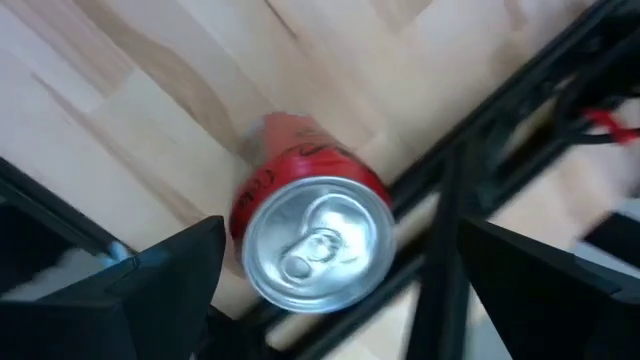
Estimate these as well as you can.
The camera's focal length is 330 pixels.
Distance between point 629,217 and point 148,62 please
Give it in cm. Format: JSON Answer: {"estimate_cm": 43.5}
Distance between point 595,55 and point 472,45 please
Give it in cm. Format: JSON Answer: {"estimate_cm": 9.1}
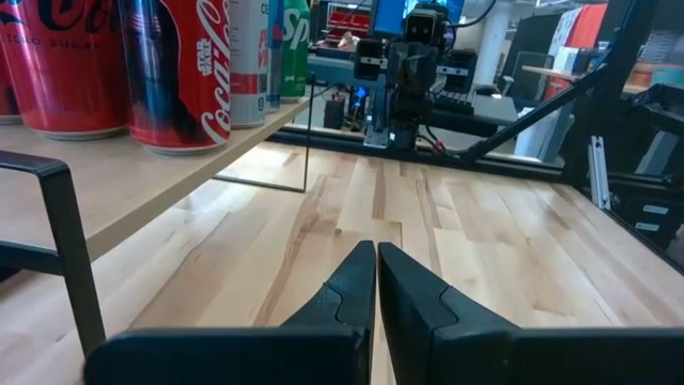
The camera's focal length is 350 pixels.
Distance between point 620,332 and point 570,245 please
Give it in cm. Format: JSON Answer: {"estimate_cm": 53.6}
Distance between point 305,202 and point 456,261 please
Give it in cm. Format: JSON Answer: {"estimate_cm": 22.8}
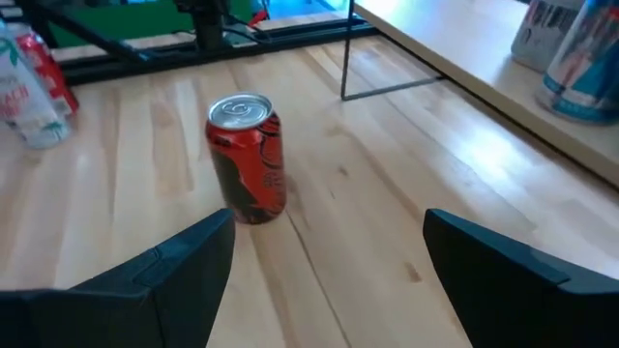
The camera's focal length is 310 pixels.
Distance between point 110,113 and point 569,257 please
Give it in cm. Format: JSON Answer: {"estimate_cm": 60.7}
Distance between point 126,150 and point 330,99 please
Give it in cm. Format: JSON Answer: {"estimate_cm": 30.4}
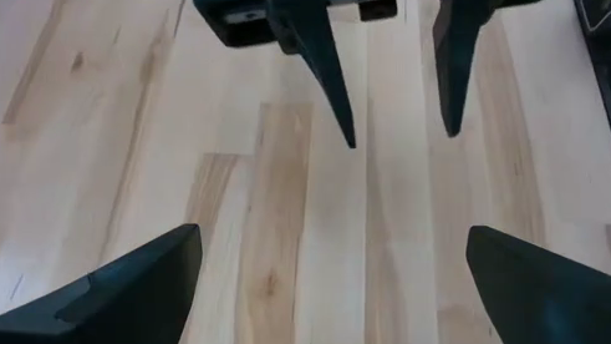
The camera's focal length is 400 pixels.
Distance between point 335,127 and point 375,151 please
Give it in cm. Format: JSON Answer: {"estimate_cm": 3.7}
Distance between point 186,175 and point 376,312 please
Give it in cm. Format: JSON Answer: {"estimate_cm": 17.0}
